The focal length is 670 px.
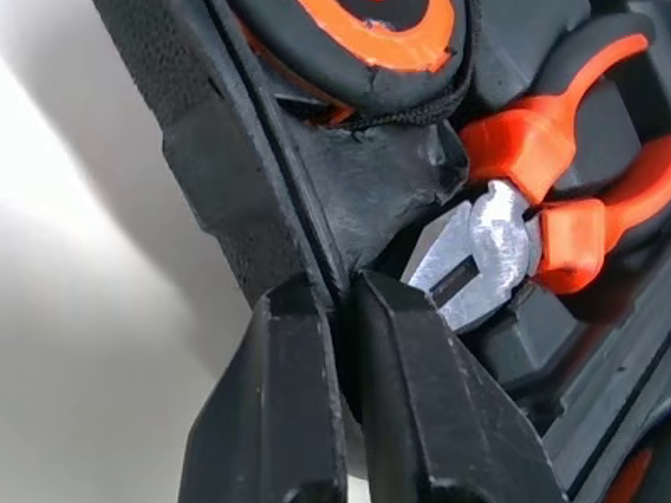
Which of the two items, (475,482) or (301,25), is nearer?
(475,482)

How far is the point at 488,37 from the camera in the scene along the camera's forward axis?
0.14 meters

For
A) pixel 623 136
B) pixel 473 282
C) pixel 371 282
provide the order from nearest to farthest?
pixel 371 282, pixel 473 282, pixel 623 136

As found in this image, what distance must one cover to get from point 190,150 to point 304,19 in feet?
0.09

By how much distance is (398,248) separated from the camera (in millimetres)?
121

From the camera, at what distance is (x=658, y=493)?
0.458 ft

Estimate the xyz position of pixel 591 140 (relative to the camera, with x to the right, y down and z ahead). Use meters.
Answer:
(0.061, -0.027, 0.164)

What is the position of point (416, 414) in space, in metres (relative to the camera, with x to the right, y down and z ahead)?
(0.008, 0.016, 0.066)

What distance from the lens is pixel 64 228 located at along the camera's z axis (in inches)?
5.98

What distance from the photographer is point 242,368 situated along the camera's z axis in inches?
2.89

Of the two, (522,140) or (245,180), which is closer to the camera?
(245,180)

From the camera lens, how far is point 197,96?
9.6cm

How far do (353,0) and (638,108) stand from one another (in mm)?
108

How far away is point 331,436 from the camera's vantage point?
0.208ft

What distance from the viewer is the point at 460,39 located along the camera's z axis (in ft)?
0.42

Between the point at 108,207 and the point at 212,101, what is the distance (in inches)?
2.87

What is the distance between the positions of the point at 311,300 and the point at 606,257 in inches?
4.10

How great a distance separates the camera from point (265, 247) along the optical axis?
0.10m

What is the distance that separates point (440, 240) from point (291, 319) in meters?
0.05

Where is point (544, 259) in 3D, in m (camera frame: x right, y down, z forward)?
(0.043, 0.002, 0.140)

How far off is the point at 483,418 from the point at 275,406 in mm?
21

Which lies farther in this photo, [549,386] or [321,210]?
[549,386]

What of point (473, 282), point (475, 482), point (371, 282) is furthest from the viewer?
point (473, 282)
